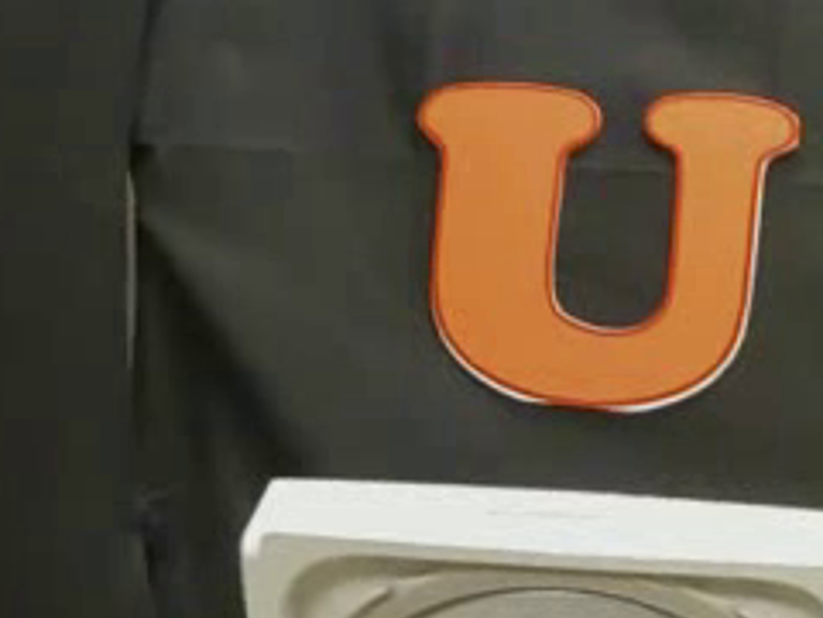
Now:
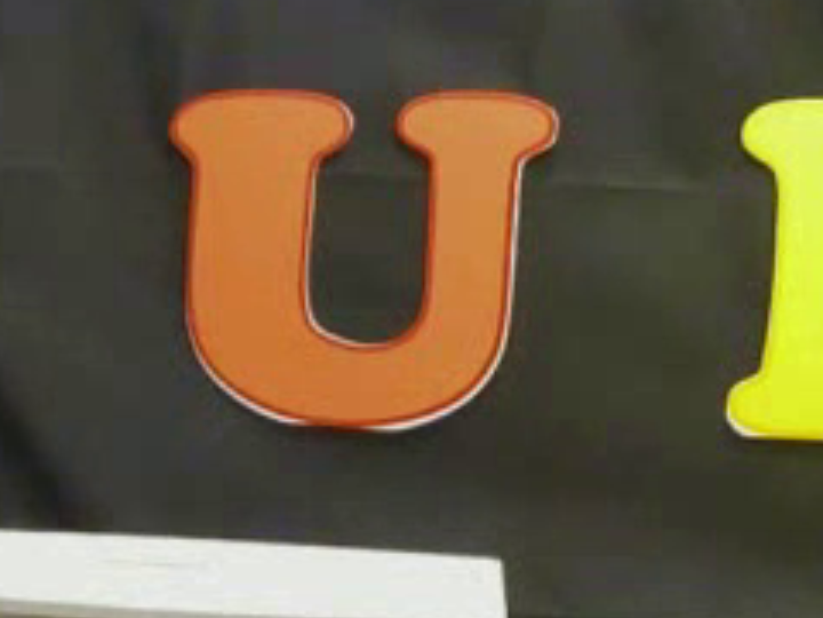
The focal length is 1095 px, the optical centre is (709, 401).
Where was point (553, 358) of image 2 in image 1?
[785, 349]
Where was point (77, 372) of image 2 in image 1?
[318, 347]
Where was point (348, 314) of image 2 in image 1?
[591, 299]
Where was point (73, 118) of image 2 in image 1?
[317, 102]
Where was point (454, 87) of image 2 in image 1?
[700, 88]
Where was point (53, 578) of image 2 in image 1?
[449, 526]
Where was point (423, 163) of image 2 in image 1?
[669, 159]
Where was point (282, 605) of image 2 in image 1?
[688, 551]
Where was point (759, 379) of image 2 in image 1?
out of view
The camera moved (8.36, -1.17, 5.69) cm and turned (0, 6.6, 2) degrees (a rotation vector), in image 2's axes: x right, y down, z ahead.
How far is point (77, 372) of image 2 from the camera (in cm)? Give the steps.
Same point in image 1: (318, 347)
Lens distortion: too large to triangulate
Depth ≈ 81.7 cm
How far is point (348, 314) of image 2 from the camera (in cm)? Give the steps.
Same point in image 1: (591, 299)
Lens distortion: too large to triangulate
Depth ≈ 84.3 cm
